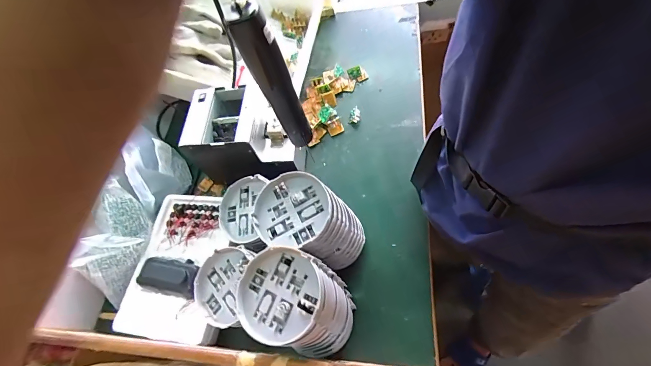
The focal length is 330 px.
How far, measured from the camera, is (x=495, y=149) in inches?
11.84

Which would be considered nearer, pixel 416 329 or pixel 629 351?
pixel 416 329

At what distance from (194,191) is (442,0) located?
0.74 metres

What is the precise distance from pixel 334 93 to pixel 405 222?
32.8 centimetres

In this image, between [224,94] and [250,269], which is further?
[224,94]

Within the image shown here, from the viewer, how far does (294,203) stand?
0.44 meters

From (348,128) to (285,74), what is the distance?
1.030ft

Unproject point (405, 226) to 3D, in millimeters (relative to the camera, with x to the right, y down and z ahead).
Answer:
(135, 74, 553)

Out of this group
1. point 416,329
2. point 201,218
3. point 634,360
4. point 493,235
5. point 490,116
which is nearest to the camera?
point 490,116

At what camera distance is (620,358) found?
102.3 cm

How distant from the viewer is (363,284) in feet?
1.73

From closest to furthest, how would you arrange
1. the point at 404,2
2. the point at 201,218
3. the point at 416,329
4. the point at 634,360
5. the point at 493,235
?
1. the point at 493,235
2. the point at 416,329
3. the point at 201,218
4. the point at 404,2
5. the point at 634,360

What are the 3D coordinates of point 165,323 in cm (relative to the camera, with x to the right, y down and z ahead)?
(-25.4, 22.4, 52.0)

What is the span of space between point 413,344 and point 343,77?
1.779ft

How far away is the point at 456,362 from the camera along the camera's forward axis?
41.86 inches

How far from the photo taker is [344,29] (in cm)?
81.9

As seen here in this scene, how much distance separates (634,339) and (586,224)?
1.13m

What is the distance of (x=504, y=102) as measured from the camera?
24.9cm

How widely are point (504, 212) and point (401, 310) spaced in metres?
0.23

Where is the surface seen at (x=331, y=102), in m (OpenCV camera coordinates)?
(0.014, -0.176, 0.712)

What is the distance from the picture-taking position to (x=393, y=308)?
0.51 meters

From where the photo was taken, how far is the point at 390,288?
0.52m

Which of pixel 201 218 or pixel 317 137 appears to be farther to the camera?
pixel 317 137
